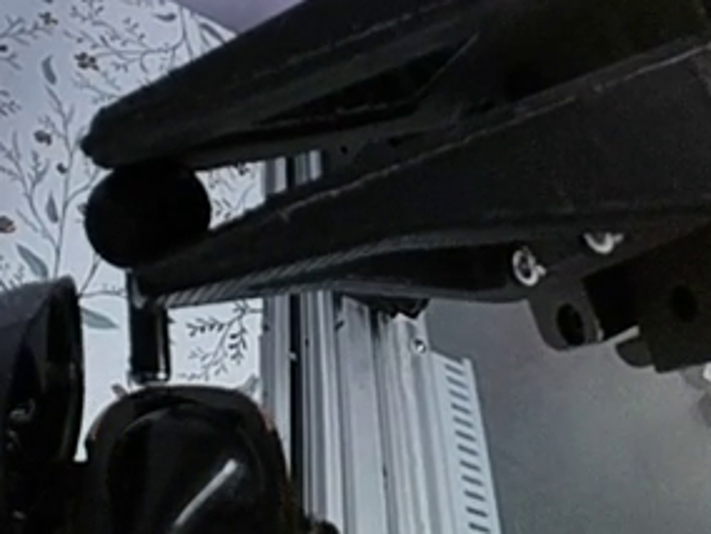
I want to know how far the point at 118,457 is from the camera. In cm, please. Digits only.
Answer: 8.1
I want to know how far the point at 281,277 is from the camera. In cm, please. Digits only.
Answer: 10.8
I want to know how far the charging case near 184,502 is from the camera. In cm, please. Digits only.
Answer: 7.7
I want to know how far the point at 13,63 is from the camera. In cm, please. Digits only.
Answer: 49.9
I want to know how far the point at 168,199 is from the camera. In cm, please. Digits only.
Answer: 10.6
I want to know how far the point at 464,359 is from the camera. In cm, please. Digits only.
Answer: 59.8
